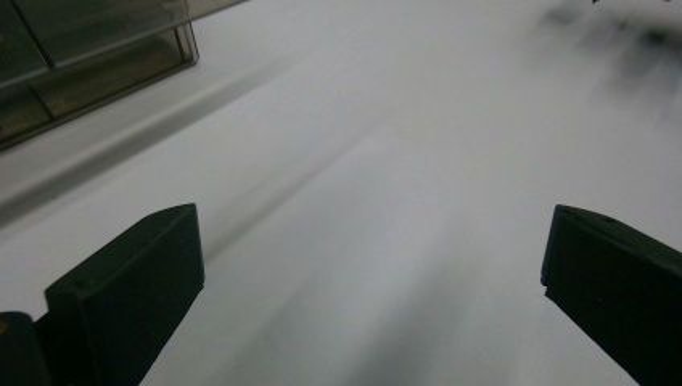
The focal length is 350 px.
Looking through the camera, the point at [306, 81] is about 8.5 inches away.
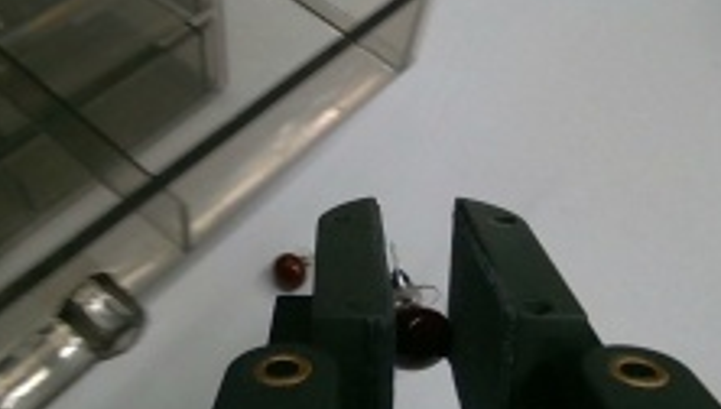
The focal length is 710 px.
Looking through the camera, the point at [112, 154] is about 5.2 inches away.
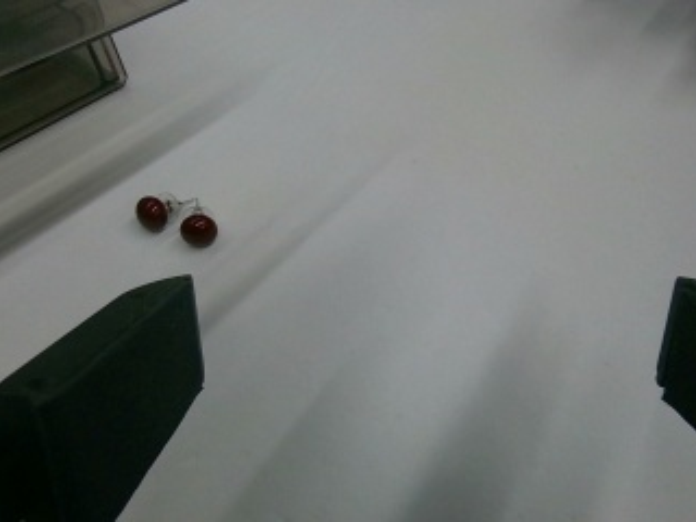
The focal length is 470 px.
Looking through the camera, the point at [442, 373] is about 5.6 inches away.
